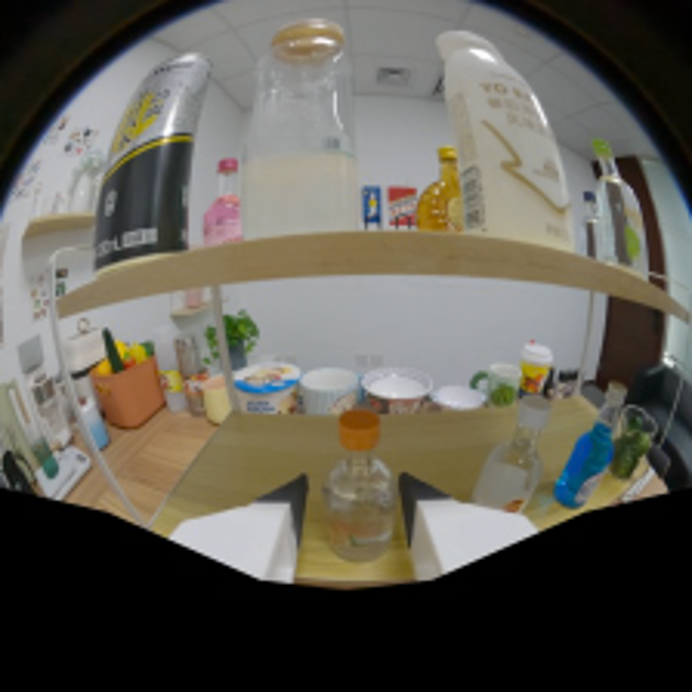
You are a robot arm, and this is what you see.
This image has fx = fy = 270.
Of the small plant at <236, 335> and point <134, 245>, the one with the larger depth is the small plant at <236, 335>.
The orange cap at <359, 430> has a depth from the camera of 0.106 m.
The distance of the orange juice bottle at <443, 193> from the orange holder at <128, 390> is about 0.672 m.
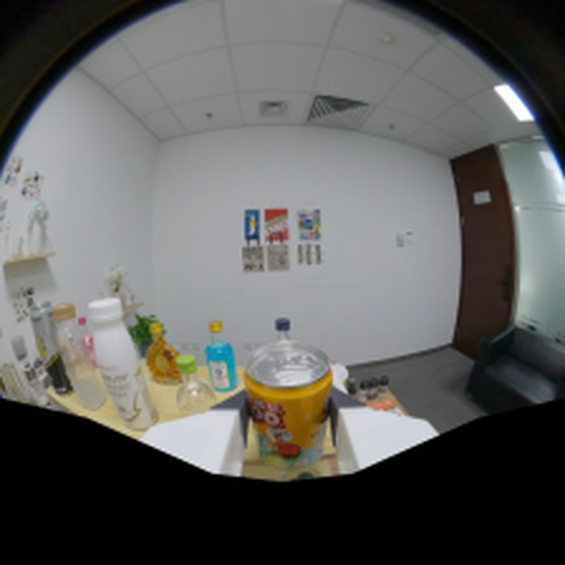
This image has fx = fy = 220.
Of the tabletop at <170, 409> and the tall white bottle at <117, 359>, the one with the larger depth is the tabletop.
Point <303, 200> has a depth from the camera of 1.915 m.
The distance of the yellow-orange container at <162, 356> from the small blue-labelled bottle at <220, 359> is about 0.094 m.
